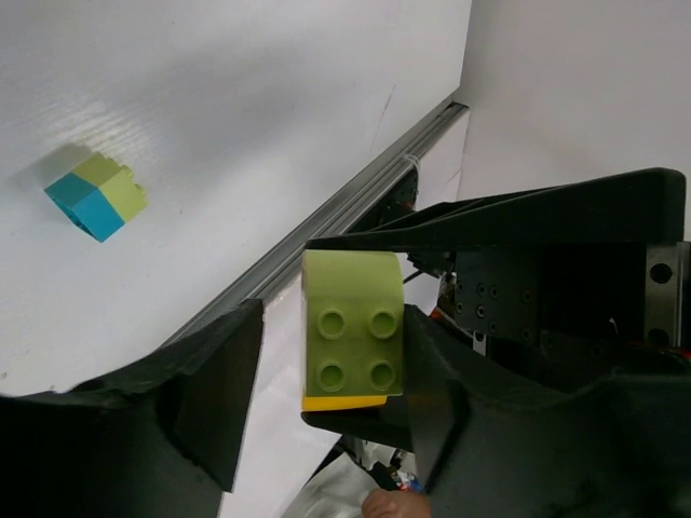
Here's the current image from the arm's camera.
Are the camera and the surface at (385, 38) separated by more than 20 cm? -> Yes.
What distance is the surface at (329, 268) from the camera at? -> 14.2 cm.
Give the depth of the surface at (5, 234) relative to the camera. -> 24.6 cm.
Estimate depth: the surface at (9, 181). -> 23.6 cm.
